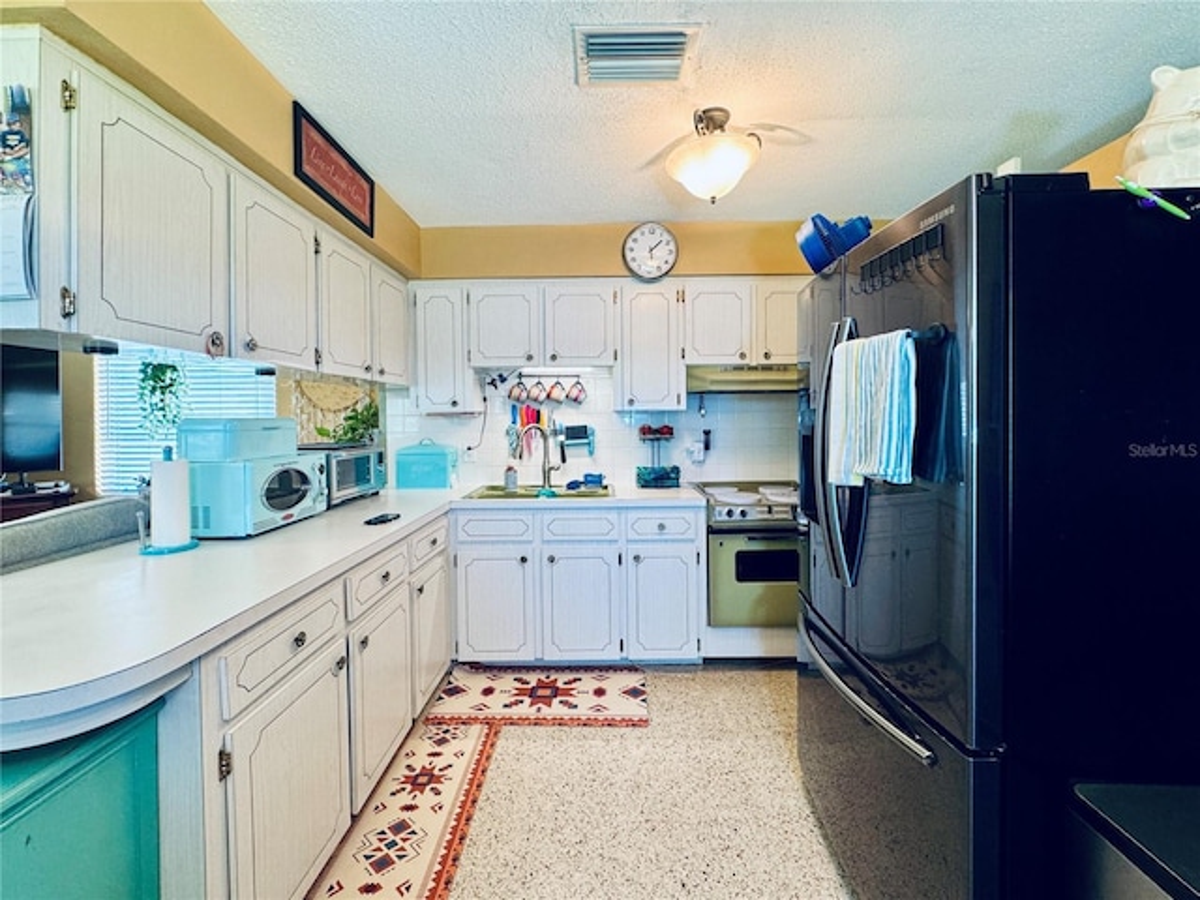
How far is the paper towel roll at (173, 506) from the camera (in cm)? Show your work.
Opposite edges: (168, 460), (170, 550)
Actual size ~ 26.3 cm
Size in the image = sqrt((170 - 168)**2 + (550 - 460)**2) = 90 px
Focal length ~ 550 px
Depth = focal length * actual size / size in the image = 550 * 26.3 / 90 = 160.7 cm
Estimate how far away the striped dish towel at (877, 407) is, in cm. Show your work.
Opposite edges: (898, 329), (895, 484)
Actual size ~ 34.2 cm
Size in the image = sqrt((898 - 895)**2 + (484 - 329)**2) = 155 px
Depth = focal length * actual size / size in the image = 550 * 34.2 / 155 = 121.4 cm
